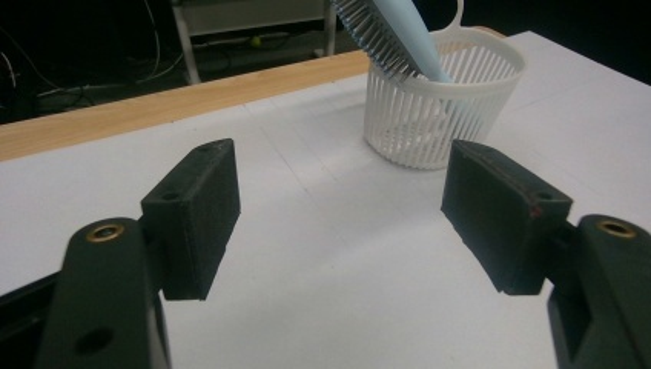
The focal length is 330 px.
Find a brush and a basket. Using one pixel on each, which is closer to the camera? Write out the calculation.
Brush: pixel (383, 22), depth ≈ 21.2 cm
Basket: pixel (424, 113), depth ≈ 26.8 cm
Compare the depths: 21.2 < 26.8
Closer to the camera: brush
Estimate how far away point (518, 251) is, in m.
0.079
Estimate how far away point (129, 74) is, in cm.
145.1
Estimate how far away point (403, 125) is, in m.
0.286
